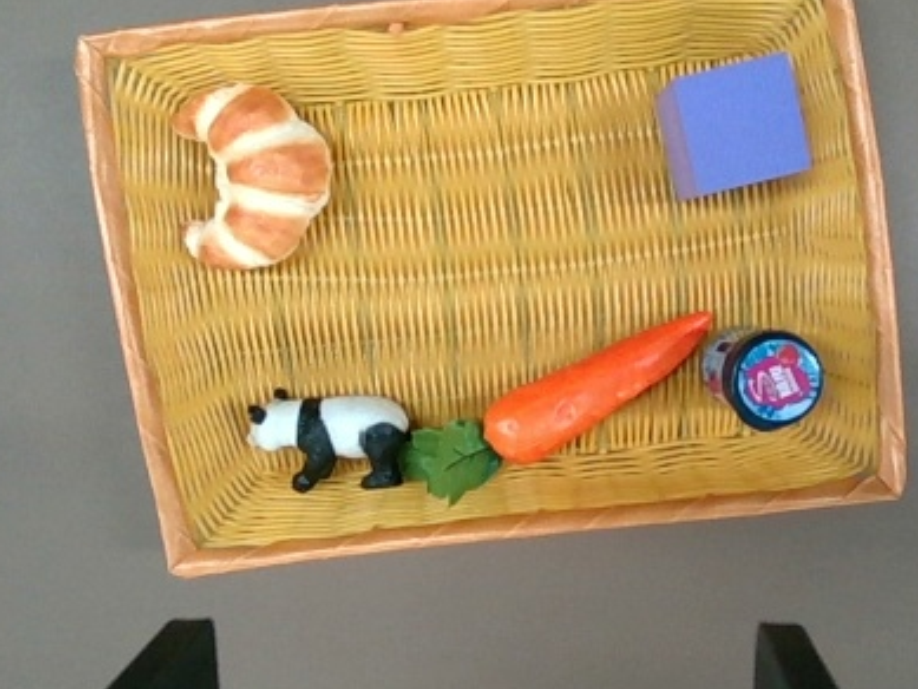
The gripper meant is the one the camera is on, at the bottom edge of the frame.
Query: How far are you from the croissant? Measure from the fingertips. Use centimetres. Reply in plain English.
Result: The distance separating the croissant from the fingertips is 37.6 cm.
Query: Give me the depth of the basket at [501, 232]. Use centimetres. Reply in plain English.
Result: The photo places the basket at a depth of 52.7 cm.
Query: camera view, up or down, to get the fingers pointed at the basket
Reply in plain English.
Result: To point straight at the basket, the robot's hand shifts in its camera picture up.
